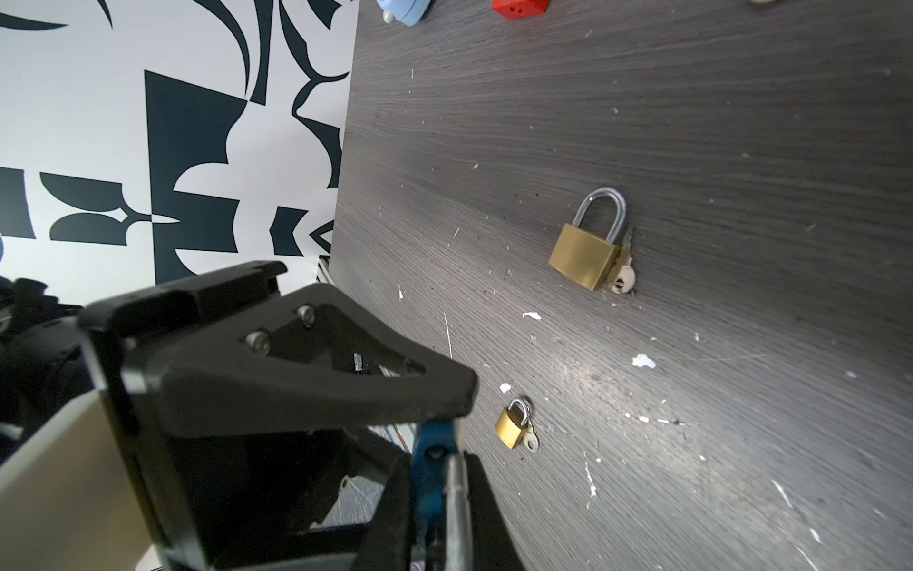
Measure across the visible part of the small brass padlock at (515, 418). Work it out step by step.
Real size ≈ 3.3 cm
Edges: (503, 441), (525, 401)
Apparent size = √((525 − 503)² + (441 − 401)²) = 46 px
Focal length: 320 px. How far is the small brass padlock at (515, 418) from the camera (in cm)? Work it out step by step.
Depth = focal length × real size ÷ apparent size = 320 × 3.3 ÷ 46 = 23.0 cm
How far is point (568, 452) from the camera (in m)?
0.21
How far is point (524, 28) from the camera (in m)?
0.24
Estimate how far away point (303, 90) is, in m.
0.59
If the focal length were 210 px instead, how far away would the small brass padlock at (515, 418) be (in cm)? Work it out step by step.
Depth = focal length × real size ÷ apparent size = 210 × 3.3 ÷ 46 = 15.1 cm
